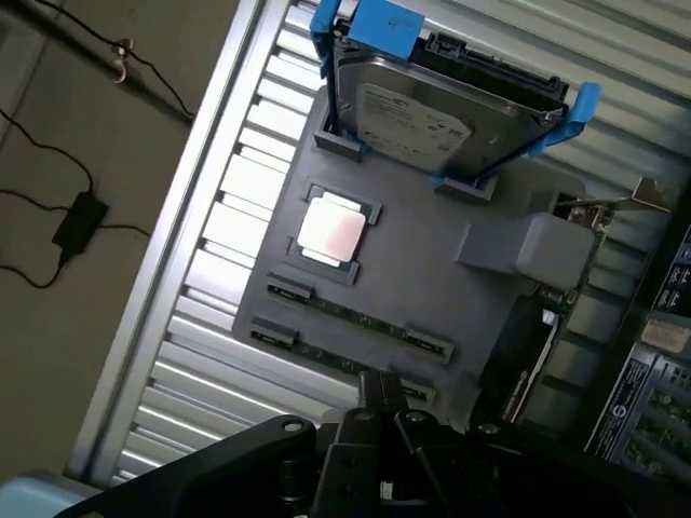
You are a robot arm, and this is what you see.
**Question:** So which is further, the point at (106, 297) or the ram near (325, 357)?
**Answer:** the point at (106, 297)

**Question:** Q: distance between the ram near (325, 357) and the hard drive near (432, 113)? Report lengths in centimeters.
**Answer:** 19.5 centimeters

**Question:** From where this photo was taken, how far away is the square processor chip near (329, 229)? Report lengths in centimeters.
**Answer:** 30.9 centimeters

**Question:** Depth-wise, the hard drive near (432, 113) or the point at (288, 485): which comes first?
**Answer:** the point at (288, 485)

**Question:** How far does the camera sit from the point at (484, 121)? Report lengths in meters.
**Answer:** 0.192 meters

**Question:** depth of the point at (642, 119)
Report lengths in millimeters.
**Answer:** 321 millimeters

